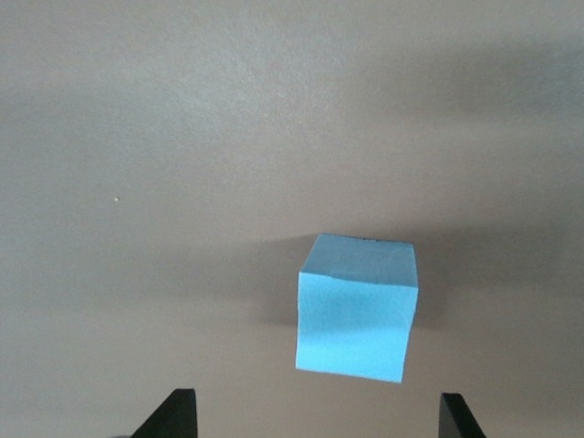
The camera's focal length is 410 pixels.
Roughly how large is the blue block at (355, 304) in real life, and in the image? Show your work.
Actual size ~ 7.6 cm
Edges: (346, 374), (364, 240)
Size in pixels = sqrt((364 - 346)**2 + (374 - 240)**2) = 135 px
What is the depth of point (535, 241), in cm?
24.0
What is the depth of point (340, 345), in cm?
22.0
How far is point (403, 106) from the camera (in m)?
0.22
